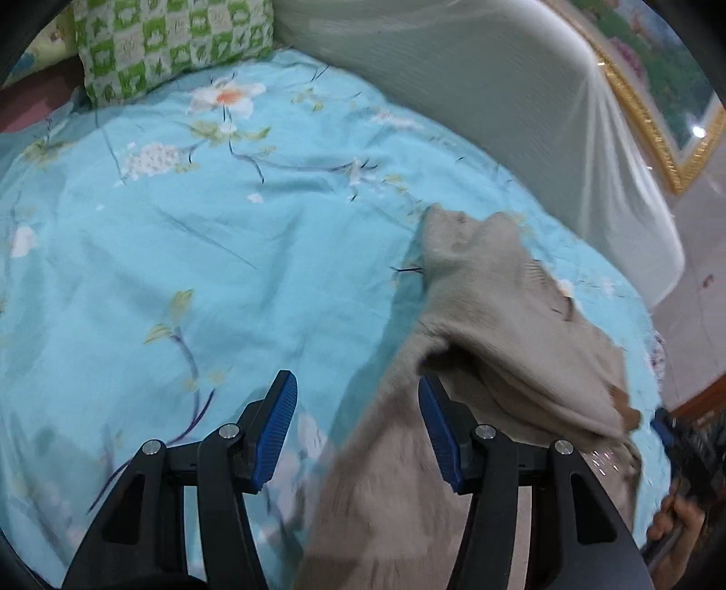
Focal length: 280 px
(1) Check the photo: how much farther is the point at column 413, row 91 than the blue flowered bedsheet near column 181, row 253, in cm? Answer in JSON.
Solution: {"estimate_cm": 20}
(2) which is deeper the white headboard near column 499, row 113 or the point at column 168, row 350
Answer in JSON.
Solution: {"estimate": "white headboard near column 499, row 113"}
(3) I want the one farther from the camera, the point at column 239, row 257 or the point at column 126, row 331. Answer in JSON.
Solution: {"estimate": "point at column 239, row 257"}
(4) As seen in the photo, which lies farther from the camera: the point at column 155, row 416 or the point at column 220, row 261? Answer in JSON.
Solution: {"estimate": "point at column 220, row 261"}
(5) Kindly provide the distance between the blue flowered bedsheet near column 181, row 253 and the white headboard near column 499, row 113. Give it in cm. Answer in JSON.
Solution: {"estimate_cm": 48}
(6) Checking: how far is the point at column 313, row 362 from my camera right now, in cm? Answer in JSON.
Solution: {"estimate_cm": 14}
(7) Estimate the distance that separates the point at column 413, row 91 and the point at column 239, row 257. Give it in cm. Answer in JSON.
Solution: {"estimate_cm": 38}
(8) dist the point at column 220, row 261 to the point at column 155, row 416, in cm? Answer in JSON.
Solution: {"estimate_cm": 9}
